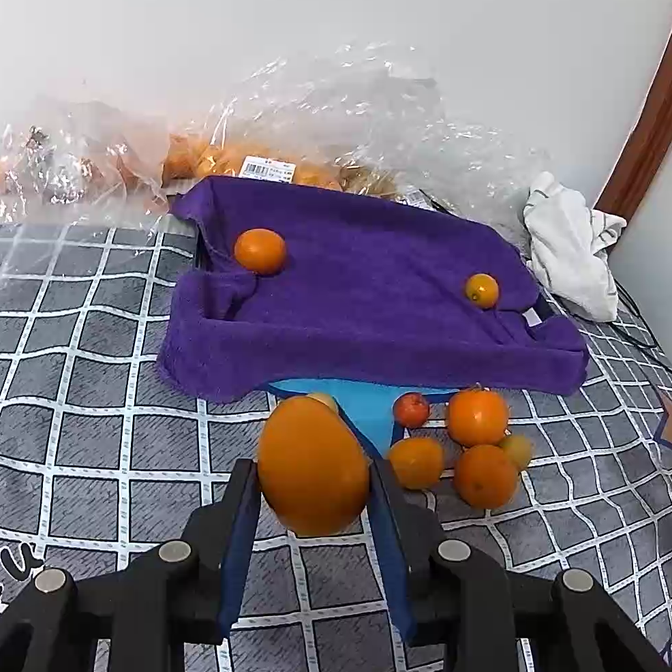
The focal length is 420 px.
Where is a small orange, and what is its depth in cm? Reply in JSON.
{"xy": [482, 289], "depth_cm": 35.9}
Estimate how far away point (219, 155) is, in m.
0.413
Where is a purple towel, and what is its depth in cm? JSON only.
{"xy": [373, 309], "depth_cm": 33.2}
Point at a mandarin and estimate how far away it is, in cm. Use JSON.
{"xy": [260, 251], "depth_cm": 30.8}
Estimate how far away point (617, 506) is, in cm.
25.3
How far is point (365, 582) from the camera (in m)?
0.187
